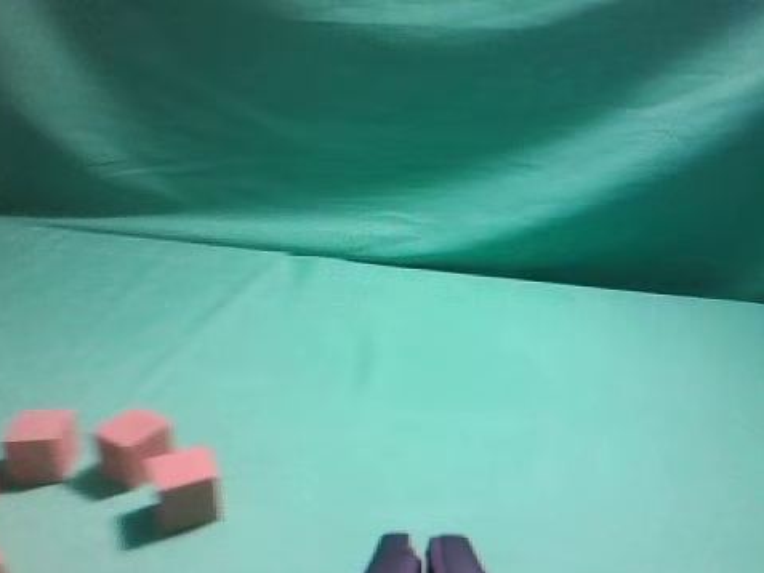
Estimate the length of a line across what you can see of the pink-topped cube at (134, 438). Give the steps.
Real span ≈ 4.3 cm
Endpoints: (104, 474), (156, 413)
Span in the image = sqrt((156 - 104)^2 + (474 - 413)^2) = 80 px
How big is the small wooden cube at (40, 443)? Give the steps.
Real span ≈ 4.1 cm
Endpoints: (40, 410), (40, 484)
Span in the image = 484 - 410 = 74 px
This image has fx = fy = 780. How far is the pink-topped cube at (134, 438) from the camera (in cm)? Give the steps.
Distance = focal length * real span / span in the image = 780 * 4.3 / 80 = 41.9 cm
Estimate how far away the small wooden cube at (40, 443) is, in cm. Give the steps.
Distance = focal length * real span / span in the image = 780 * 4.1 / 74 = 43.2 cm
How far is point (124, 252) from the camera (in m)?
0.748
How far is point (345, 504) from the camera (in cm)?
41.9
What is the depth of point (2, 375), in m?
0.543
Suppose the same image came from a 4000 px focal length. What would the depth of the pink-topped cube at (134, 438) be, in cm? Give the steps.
Distance = focal length * real span / span in the image = 4000 * 4.3 / 80 = 215.0 cm
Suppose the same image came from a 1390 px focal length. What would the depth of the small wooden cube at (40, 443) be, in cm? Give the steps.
Distance = focal length * real span / span in the image = 1390 * 4.1 / 74 = 77.0 cm
